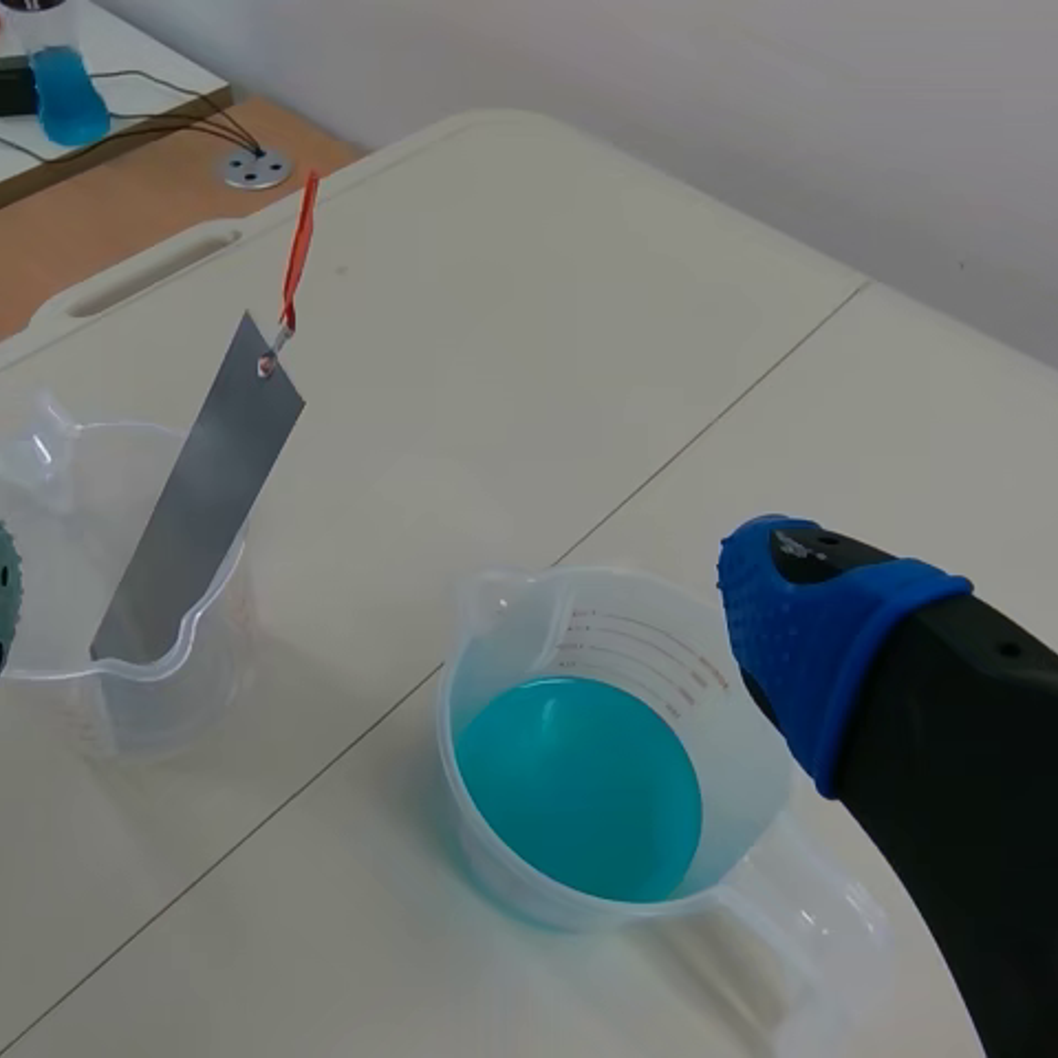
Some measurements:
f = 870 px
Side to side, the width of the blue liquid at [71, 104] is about 0.061 m.
